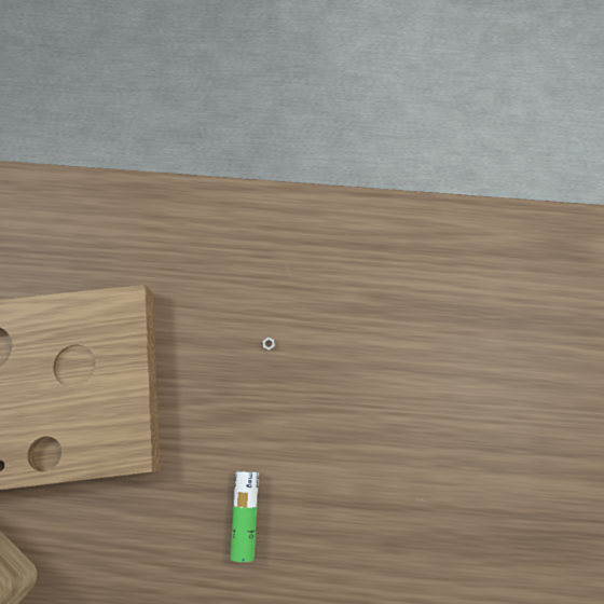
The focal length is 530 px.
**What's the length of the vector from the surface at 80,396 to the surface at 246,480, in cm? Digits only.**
14.9

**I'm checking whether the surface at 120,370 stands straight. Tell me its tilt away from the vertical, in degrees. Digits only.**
90

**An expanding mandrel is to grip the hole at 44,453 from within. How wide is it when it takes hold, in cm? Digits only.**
2.7

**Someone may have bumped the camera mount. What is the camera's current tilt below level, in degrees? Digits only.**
75

